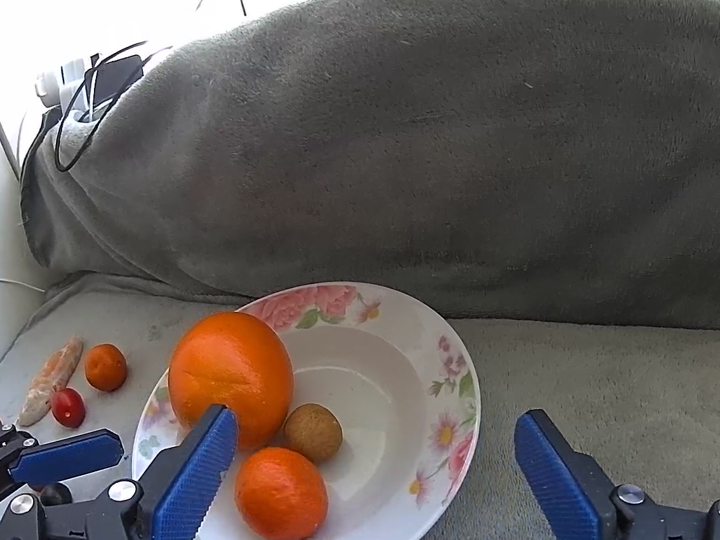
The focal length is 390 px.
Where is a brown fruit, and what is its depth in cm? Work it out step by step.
Position in the image: (312, 431)
Opposite edges: (289, 416), (339, 447)
Span in pixels = sqrt((339 - 289)^2 + (447 - 416)^2) = 59 px
Physical span ≈ 2.7 cm
Depth = focal length * physical span / span in pixels = 390 * 2.7 / 59 = 17.8 cm
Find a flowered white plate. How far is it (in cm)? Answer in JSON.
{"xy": [372, 356], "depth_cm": 21.2}
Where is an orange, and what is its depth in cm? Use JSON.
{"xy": [231, 361], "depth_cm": 16.0}
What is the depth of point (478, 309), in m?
0.23
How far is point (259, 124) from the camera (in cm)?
17.7
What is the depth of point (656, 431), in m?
0.15
